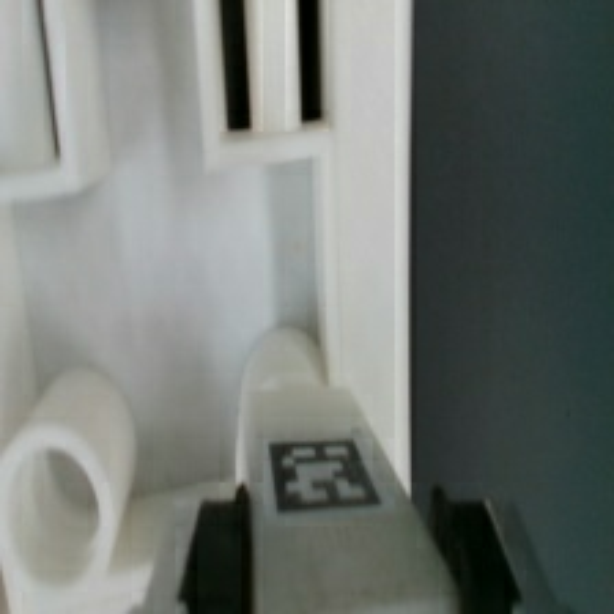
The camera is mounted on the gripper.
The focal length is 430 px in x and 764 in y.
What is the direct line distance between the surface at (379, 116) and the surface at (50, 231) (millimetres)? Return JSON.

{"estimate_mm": 104}

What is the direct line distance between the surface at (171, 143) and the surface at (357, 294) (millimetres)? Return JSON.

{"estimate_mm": 66}

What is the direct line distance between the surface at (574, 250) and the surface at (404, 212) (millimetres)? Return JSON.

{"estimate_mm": 81}

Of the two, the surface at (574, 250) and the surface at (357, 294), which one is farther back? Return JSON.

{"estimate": "surface at (574, 250)"}

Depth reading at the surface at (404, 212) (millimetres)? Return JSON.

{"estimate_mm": 123}

